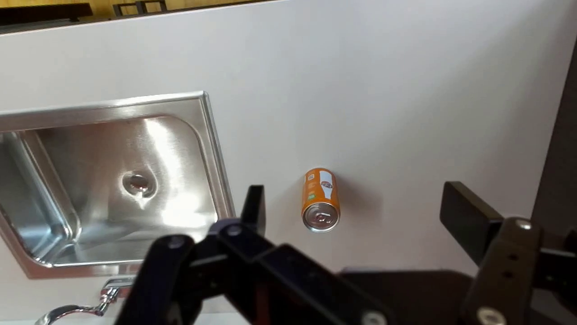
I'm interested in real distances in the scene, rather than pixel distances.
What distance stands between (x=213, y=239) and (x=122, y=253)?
0.670 meters

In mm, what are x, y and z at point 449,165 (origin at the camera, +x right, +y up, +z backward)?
(254, -2, -534)

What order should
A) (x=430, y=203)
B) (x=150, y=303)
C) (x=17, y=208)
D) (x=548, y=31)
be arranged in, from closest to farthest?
(x=150, y=303)
(x=548, y=31)
(x=430, y=203)
(x=17, y=208)

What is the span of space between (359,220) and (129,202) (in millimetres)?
453

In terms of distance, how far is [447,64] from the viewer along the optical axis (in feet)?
1.522

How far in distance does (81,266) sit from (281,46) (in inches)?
24.46

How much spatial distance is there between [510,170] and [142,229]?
2.262 feet

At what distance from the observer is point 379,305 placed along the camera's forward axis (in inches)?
2.90

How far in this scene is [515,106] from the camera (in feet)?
1.588

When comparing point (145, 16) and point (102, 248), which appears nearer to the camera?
point (145, 16)

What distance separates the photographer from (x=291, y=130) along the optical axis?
1.717 feet

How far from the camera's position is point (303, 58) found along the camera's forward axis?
47.3 cm

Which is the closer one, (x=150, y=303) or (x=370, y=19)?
(x=150, y=303)

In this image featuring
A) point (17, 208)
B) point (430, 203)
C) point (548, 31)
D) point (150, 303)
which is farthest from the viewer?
point (17, 208)

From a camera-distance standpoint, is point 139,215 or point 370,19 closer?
point 370,19

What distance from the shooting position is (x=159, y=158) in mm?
601

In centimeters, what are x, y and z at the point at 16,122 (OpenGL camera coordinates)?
(-44.4, 6.7, -53.5)

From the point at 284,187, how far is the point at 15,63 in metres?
0.456

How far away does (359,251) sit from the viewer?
0.627 meters

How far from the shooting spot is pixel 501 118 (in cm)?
49.4

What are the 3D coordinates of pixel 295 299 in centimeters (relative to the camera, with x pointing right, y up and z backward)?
(0.1, -3.3, -8.2)

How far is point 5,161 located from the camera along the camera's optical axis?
2.069ft

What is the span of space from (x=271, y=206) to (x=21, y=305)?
2.172 ft
